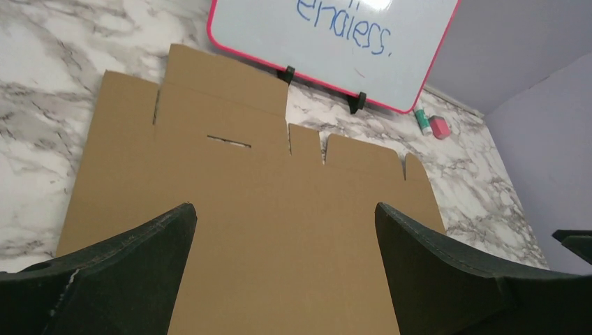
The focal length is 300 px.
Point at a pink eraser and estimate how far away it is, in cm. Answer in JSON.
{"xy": [438, 125], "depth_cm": 69.1}
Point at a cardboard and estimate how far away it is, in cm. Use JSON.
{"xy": [284, 276], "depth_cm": 34.8}
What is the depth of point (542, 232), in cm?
75.6
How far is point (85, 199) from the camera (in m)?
0.278
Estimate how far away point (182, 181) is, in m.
0.337
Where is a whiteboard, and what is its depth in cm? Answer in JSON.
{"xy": [358, 45], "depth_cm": 51.3}
